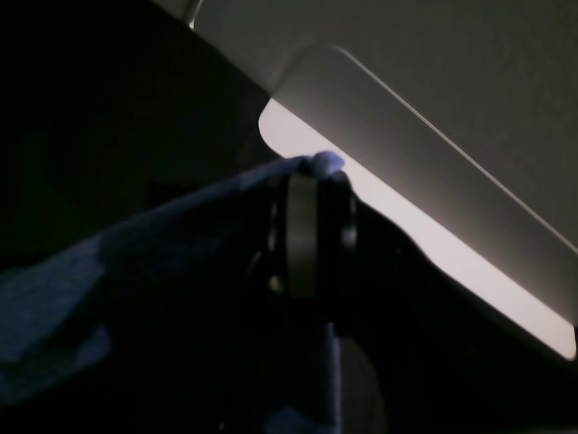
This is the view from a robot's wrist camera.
how far between the point at 446,106 and the point at 513,275
In cm, please. Roughly is fine.
~27 cm
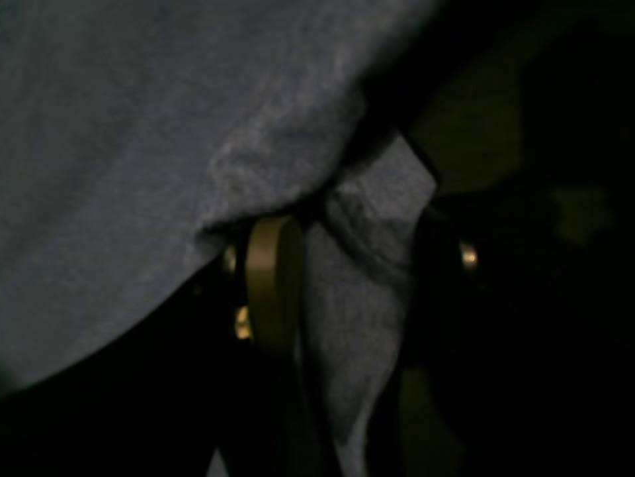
how far between the point at 522,211 and the point at 499,85
In cm, please. Roughly is fine.
~4 cm
